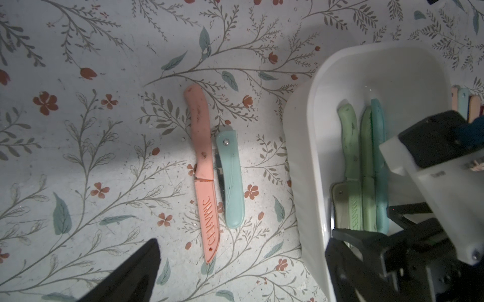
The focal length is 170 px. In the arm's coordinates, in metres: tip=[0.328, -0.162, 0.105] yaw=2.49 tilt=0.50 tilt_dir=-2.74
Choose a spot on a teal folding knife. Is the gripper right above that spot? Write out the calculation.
Teal folding knife: pixel (231, 183)
Going straight down, the gripper lands at: (220, 199)
Error right in the picture: about 0.011 m
Error up in the picture: about 0.017 m
Picture right, in the arm's axes = (cos(yaw), sin(yaw)) = (cos(2.49), sin(2.49)) = (-0.795, 0.606)
Picture up, in the arm's axes = (-sin(yaw), cos(yaw)) = (-0.606, -0.795)
Move = error right * picture right + error up * picture up = 0.011 * (-0.795, 0.606) + 0.017 * (-0.606, -0.795) = (-0.019, -0.007) m
Goal = tip + move = (0.328, -0.162) + (-0.019, -0.007) = (0.309, -0.169) m
Length of the move = sqrt((-0.019)^2 + (-0.007)^2) = 0.02025 m
Lined up (within 0.02 m)? 0.02025 >= 0.02, so no
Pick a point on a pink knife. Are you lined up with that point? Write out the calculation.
Pink knife: pixel (201, 162)
Going straight down, the gripper lands at: (220, 199)
Error right in the picture: about -0.019 m
Error up in the picture: about 0.037 m
Picture right, in the arm's axes = (cos(yaw), sin(yaw)) = (cos(2.49), sin(2.49)) = (-0.795, 0.606)
Picture up, in the arm's axes = (-sin(yaw), cos(yaw)) = (-0.606, -0.795)
Move = error right * picture right + error up * picture up = -0.019 * (-0.795, 0.606) + 0.037 * (-0.606, -0.795) = (-0.007, -0.041) m
Goal = tip + move = (0.328, -0.162) + (-0.007, -0.041) = (0.321, -0.203) m
Length of the move = sqrt((-0.007)^2 + (-0.041)^2) = 0.042 m
Lined up (within 0.02 m)? 0.042 >= 0.02, so no
